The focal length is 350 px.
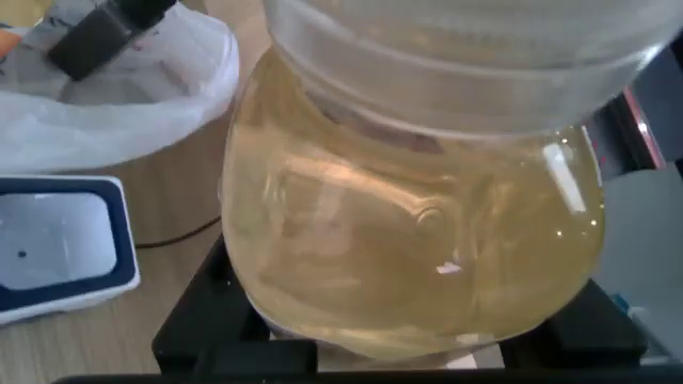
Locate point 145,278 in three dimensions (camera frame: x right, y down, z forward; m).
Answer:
(-0.204, 0.093, 0.361)

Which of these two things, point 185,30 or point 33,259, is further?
point 185,30

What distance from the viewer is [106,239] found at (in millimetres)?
279

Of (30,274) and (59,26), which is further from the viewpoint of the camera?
(59,26)

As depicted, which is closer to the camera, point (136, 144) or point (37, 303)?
point (37, 303)

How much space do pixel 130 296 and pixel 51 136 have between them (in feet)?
0.550

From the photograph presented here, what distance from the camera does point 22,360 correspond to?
10.09 inches

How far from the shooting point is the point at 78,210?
0.878 feet

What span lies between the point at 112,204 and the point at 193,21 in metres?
0.247

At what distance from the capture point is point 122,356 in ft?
1.037

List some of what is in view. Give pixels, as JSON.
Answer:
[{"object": "bottle", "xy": [428, 266]}]

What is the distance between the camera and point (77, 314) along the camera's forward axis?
0.971ft

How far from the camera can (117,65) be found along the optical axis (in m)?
0.347

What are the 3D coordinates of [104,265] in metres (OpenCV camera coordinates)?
(-0.187, 0.060, 0.272)

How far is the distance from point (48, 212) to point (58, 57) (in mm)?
184

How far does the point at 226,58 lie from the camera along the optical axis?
44.2cm

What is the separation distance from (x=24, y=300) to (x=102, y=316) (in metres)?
0.100

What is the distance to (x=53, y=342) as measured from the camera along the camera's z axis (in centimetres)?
27.5
